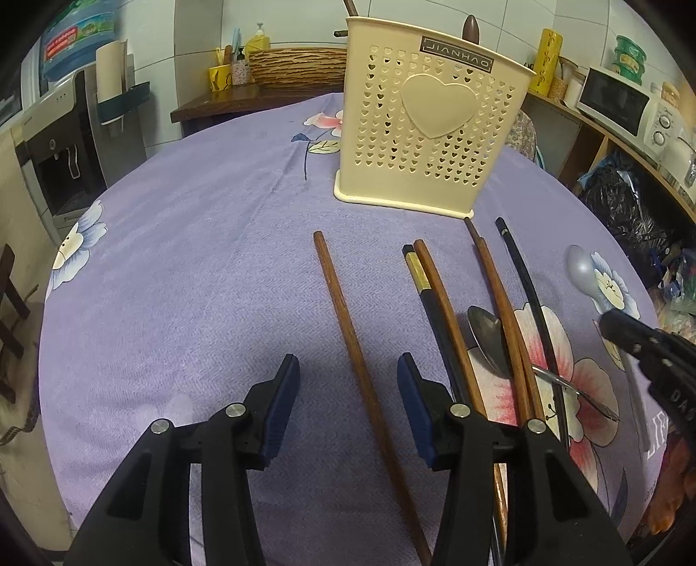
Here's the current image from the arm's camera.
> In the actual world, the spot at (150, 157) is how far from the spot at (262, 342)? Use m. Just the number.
0.968
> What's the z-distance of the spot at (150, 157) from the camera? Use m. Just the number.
0.651
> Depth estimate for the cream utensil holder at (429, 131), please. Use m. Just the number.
0.165
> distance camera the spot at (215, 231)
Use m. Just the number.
0.181
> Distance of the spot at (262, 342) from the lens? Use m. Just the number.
0.133
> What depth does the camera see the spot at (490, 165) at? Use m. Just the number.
0.184
